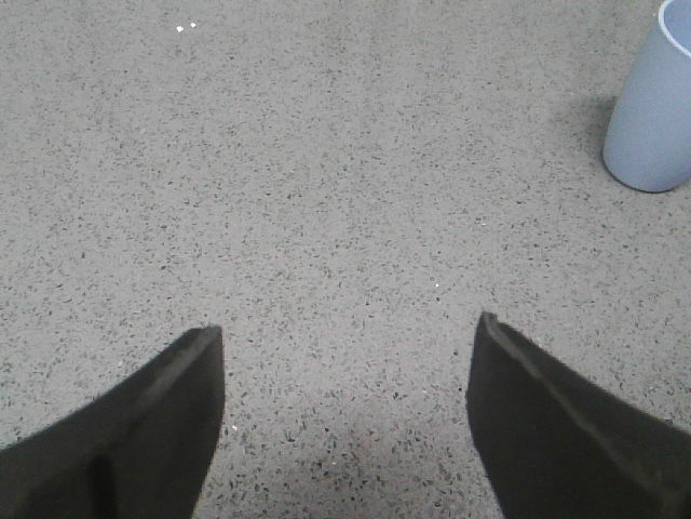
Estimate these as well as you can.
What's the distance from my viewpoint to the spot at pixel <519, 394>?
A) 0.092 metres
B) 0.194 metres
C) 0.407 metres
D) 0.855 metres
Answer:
A) 0.092 metres
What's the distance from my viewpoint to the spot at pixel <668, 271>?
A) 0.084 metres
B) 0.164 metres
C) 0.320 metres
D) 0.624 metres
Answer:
C) 0.320 metres
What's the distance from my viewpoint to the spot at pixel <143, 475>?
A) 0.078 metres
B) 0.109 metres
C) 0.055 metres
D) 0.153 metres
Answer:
A) 0.078 metres
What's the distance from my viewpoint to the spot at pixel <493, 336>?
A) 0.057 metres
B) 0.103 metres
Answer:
B) 0.103 metres
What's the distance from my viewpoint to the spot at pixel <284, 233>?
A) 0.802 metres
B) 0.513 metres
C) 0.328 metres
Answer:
C) 0.328 metres
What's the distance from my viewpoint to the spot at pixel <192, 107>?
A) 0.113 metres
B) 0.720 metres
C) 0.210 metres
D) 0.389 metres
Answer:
D) 0.389 metres
